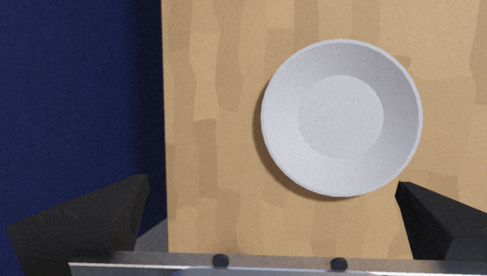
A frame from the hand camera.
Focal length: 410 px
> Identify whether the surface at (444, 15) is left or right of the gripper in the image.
right
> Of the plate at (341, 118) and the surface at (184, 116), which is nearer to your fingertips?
the plate
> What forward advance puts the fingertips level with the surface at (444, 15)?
~21.9 cm
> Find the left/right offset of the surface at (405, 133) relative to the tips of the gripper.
12.3 cm to the right
